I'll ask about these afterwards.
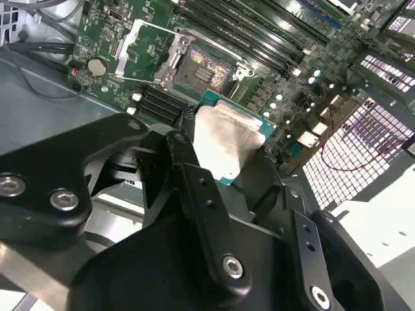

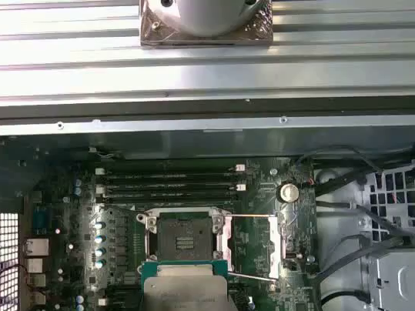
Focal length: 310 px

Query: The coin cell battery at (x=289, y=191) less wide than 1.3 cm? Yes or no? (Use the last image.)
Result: no
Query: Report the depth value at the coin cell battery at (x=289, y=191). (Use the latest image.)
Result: 32.6 cm
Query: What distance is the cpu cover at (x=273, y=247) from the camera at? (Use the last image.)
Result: 32.7 cm
